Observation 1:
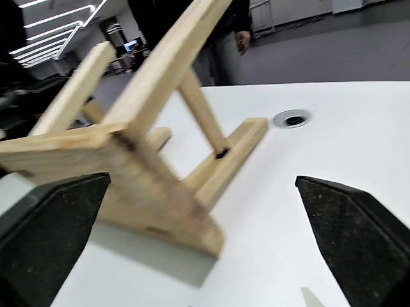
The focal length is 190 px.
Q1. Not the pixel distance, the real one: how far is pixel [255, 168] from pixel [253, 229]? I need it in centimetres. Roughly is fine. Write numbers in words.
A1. Nine centimetres

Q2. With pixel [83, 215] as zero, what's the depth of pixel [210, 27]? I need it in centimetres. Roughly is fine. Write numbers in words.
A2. Eleven centimetres

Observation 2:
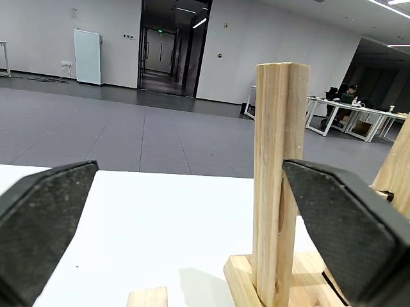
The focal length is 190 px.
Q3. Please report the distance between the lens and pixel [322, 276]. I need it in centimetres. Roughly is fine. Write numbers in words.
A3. Twenty-three centimetres

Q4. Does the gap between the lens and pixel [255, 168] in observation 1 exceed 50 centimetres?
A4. No

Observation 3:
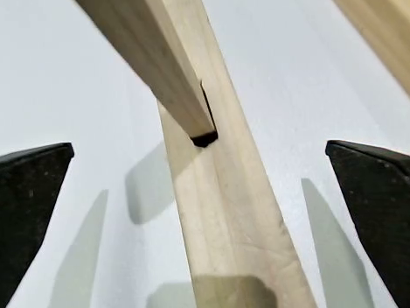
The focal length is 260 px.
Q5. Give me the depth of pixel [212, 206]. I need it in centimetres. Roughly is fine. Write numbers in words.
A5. Nine centimetres

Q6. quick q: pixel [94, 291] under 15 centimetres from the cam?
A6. Yes

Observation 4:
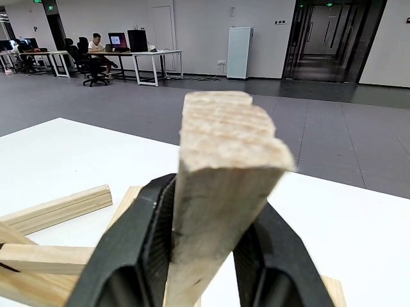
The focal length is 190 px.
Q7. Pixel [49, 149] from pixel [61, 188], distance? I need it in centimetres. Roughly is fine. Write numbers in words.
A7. Seventeen centimetres

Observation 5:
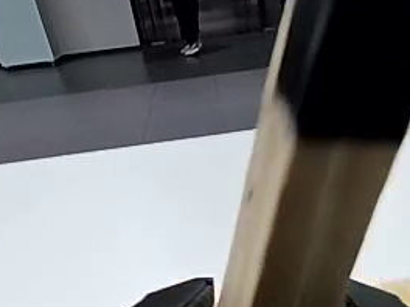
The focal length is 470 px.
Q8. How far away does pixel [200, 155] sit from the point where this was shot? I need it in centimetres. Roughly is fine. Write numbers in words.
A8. Forty-two centimetres

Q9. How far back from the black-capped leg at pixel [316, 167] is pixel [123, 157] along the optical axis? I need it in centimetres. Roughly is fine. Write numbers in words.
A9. Thirty-nine centimetres

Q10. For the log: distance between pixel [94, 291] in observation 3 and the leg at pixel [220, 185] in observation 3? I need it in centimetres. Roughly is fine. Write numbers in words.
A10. Eight centimetres

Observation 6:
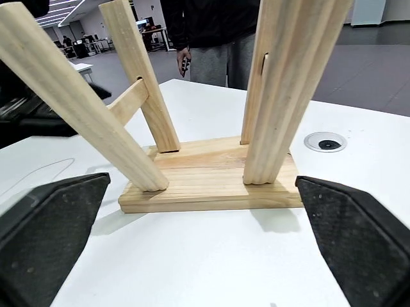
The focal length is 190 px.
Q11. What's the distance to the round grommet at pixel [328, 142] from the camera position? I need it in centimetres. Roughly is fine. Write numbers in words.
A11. Thirty-one centimetres

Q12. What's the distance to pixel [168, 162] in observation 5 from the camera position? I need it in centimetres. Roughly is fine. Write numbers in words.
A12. Forty-one centimetres

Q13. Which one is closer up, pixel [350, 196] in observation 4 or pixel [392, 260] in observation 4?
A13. Pixel [392, 260] in observation 4

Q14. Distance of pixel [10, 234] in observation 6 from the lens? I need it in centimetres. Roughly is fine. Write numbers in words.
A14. Five centimetres

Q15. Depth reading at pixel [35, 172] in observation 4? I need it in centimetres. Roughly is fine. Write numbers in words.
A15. Thirty-nine centimetres

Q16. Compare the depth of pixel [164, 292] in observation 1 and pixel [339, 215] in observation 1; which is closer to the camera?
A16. Pixel [339, 215] in observation 1

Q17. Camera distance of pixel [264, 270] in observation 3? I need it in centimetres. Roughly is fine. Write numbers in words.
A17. Eight centimetres

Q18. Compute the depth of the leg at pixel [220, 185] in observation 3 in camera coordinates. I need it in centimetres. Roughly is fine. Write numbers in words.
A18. Nine centimetres

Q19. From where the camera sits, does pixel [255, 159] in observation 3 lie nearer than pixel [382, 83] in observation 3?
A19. Yes

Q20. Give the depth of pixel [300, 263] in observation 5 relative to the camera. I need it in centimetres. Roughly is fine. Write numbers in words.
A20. Six centimetres

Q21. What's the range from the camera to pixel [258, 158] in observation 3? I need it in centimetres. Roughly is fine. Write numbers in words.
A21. Nine centimetres

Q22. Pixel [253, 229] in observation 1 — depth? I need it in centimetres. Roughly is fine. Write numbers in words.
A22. Nineteen centimetres

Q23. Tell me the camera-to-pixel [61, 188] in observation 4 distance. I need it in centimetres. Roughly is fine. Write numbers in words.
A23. Thirty-five centimetres

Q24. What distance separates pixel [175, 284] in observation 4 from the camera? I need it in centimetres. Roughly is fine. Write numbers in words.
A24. Nine centimetres

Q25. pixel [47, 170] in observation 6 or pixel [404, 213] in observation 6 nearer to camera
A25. Pixel [404, 213] in observation 6

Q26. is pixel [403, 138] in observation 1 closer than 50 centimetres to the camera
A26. Yes

